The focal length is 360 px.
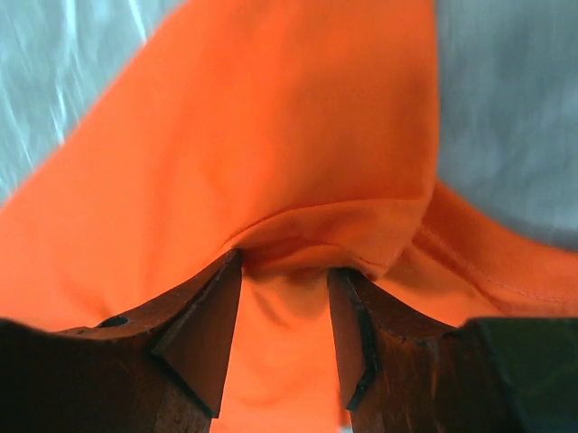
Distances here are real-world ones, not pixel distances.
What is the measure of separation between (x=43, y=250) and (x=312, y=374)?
0.160m

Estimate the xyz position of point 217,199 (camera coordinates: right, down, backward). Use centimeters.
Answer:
(-3.3, -0.6, -14.9)

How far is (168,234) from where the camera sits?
16.5 centimetres

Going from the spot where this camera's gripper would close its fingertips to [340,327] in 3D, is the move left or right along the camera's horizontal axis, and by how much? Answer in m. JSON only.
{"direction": "right", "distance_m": 0.019}

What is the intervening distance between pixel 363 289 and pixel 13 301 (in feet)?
0.757

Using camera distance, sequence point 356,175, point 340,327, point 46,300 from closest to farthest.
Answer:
point 340,327
point 356,175
point 46,300

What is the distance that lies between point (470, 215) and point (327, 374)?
0.335ft

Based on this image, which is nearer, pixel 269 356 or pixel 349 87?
pixel 349 87

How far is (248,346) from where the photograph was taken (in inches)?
6.85

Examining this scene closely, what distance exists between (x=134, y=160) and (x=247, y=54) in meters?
0.070

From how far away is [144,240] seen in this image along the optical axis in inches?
6.72

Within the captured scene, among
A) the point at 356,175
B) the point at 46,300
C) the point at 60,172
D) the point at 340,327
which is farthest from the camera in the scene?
the point at 46,300

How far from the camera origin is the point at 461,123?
11.6 cm

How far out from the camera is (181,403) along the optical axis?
76mm

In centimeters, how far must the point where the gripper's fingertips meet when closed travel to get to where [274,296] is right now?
2.1

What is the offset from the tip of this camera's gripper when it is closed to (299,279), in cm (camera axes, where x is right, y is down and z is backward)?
(0.7, 1.0, -0.5)

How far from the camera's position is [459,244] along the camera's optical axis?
0.135 metres

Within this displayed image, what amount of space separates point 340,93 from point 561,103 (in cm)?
6.8

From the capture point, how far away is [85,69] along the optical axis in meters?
0.135

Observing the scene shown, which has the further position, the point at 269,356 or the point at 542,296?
the point at 269,356

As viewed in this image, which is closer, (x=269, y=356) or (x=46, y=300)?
(x=269, y=356)

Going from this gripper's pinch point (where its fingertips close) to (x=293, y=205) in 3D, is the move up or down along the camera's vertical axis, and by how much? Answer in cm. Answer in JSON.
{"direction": "up", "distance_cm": 2.2}

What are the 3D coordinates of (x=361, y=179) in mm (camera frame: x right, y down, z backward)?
(24, -13, -130)

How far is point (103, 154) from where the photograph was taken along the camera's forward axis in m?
0.156

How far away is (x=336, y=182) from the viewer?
0.132 metres

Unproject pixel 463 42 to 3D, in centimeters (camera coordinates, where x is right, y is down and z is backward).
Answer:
(5.0, -5.1, -10.4)

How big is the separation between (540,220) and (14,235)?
0.825 feet
